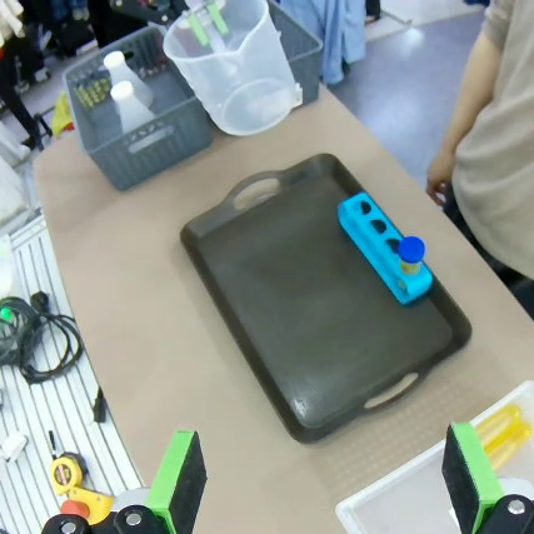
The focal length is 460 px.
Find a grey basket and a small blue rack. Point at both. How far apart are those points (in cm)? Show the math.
Grey basket: pixel (131, 156), depth: about 69.8 cm
Small blue rack: pixel (362, 218), depth: about 63.5 cm
Offset in the image plane: about 39.9 cm
Depth offset = 69.8 - 63.5 = 6.3 cm
Straight-line distance = sqrt(offset in the image plane^2 + depth offset^2) = sqrt(39.9^2 + 6.3^2) = 40.4 cm
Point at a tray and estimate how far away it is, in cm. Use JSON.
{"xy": [334, 350], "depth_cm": 62.1}
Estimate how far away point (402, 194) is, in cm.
71.9
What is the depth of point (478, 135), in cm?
65.0
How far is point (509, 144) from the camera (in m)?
0.574
